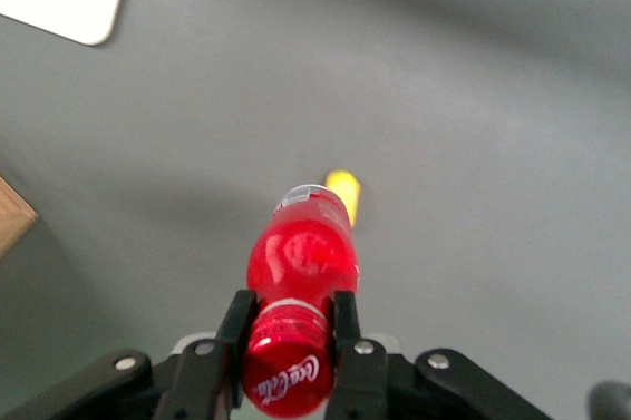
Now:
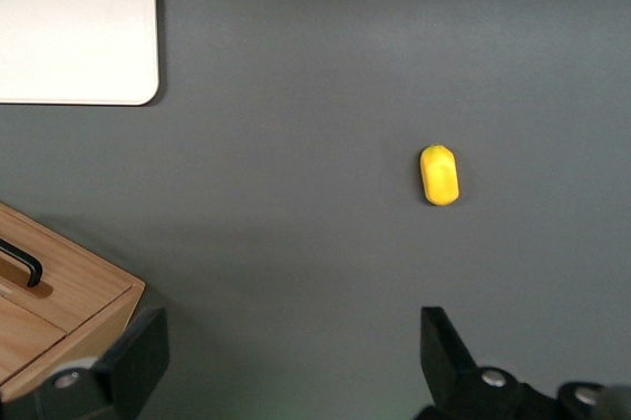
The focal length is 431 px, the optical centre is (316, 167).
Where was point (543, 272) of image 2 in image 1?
[407, 317]
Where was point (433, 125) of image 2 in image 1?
[350, 153]
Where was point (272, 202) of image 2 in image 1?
[182, 175]
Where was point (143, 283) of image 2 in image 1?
[34, 214]
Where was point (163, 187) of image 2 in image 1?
[82, 128]
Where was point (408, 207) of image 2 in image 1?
hidden
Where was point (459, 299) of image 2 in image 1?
hidden
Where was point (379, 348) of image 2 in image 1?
hidden
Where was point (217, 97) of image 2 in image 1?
[161, 61]
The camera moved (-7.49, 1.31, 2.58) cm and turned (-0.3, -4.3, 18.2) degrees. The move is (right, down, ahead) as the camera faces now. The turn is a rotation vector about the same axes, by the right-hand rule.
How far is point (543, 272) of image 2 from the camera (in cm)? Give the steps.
Same point in image 1: (407, 317)
Lens distortion: small
Without the rotation = (407, 317) rotated by (0.3, 4.3, -18.2) degrees = (484, 276)
Shift in x = 484 - 543 = -59 px
Pixels from centre = 484 - 316 = 168 px
Depth = (focal length · move right - pixels from centre · move ahead) / shift = (431 · (-7.49) - 168 · 2.58) / (-59) = (-3228.19 - 433.44) / (-59) = -3661.63 / (-59) = 62.1 cm
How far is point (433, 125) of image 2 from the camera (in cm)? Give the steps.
Same point in image 1: (350, 153)
Lens distortion: small
Without the rotation = (350, 153) rotated by (0.3, 4.3, -18.2) degrees = (376, 136)
Shift in x = 376 - 433 = -57 px
Pixels from centre = 376 - 316 = 60 px
Depth = (focal length · move right - pixels from centre · move ahead) / shift = (431 · (-7.49) - 60 · 2.58) / (-57) = (-3228.19 - 154.8) / (-57) = -3382.99 / (-57) = 59.4 cm
